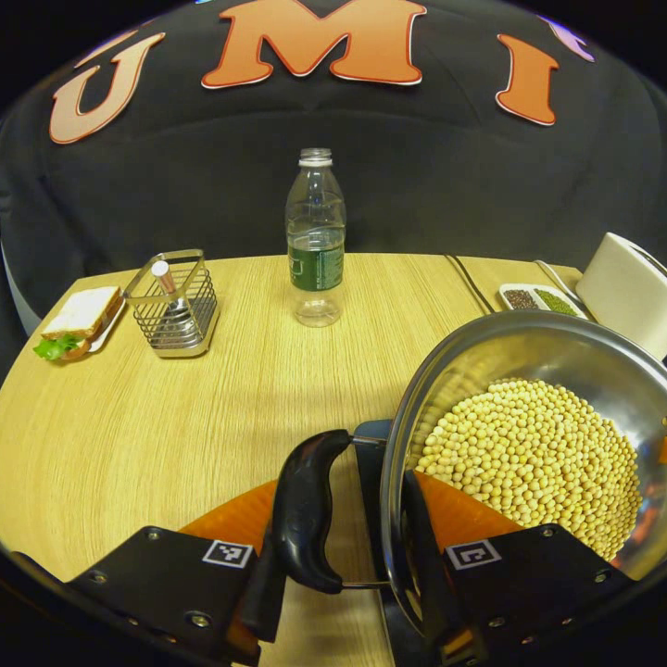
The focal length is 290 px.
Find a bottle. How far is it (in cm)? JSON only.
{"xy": [315, 209], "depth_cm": 26.3}
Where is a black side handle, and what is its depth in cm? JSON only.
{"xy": [303, 508], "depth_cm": 9.4}
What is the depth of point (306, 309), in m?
0.352
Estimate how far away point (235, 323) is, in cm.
36.7
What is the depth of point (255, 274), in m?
0.457
